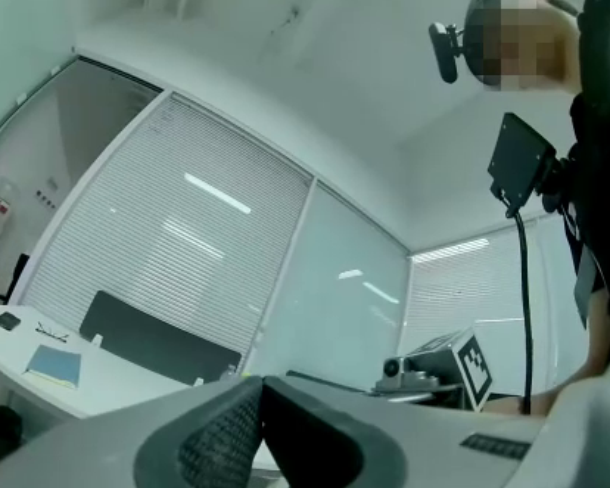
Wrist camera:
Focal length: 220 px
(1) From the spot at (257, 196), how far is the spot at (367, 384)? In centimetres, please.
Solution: ~158.8cm.
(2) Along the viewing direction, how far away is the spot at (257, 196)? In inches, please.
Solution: ~55.1in.
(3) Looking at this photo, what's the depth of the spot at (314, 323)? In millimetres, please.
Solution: ~1389mm.
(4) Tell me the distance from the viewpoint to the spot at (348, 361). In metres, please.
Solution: ~1.472m.
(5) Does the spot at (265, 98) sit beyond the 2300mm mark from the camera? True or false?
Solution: False.
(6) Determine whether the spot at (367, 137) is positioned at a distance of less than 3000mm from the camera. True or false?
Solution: True.
